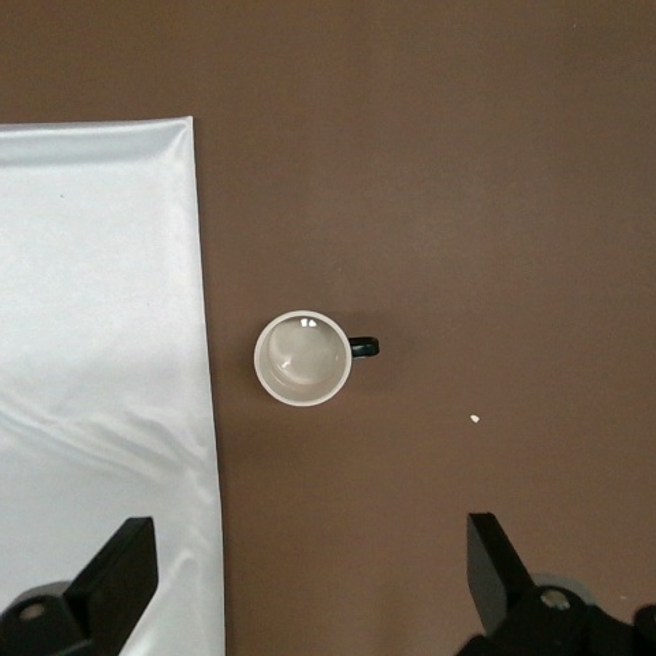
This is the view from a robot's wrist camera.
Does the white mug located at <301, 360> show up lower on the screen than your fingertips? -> No.
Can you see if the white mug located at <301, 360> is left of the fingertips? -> Yes.
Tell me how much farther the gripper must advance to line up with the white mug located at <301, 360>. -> About 0.441 m along the axis.
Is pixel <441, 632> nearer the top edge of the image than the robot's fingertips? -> No.
